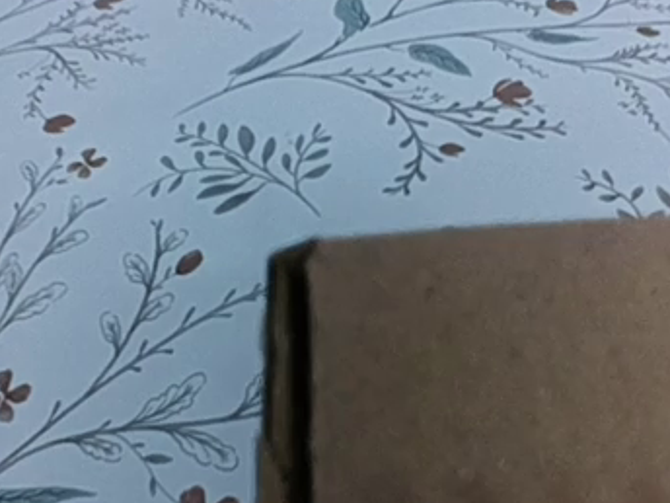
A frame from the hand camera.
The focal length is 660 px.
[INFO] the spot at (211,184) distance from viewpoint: 7.1 inches
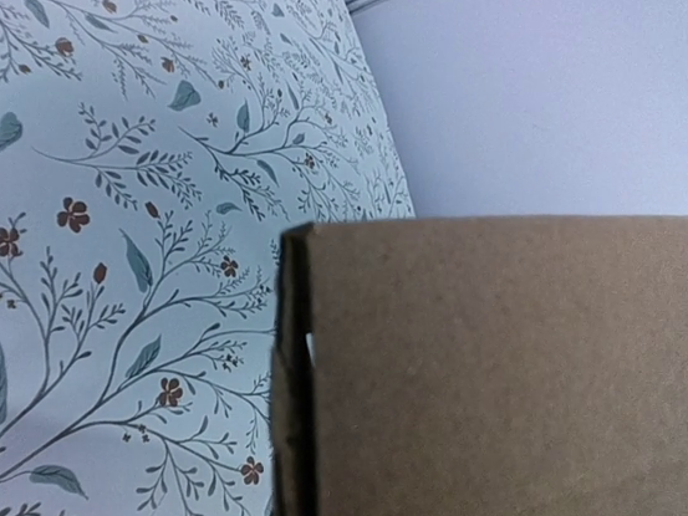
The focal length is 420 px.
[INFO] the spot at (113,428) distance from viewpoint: 6.1 inches
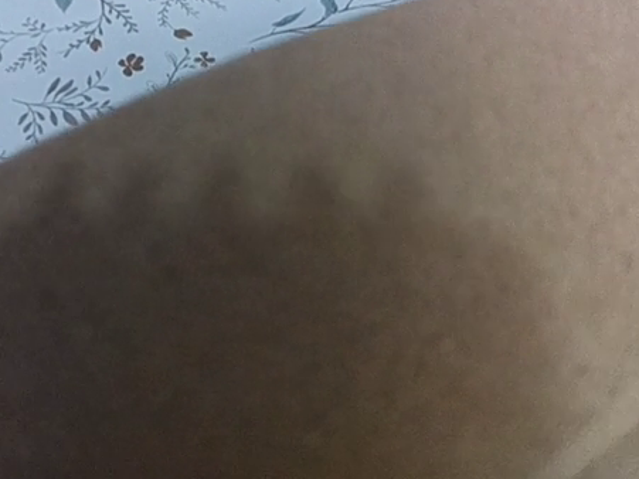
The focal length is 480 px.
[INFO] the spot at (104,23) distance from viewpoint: 10.7 inches
